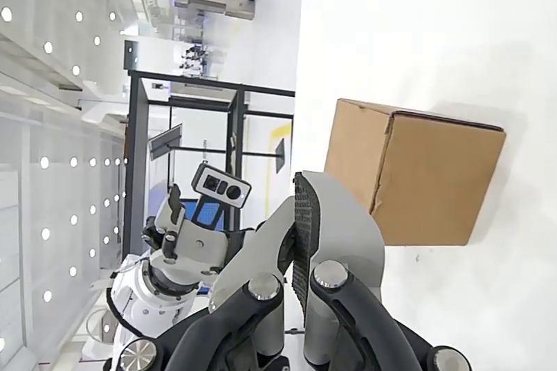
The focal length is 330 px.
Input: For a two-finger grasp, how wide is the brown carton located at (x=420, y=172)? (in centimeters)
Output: 11.3 cm.
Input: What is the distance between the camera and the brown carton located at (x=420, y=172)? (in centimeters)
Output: 19.7 cm.
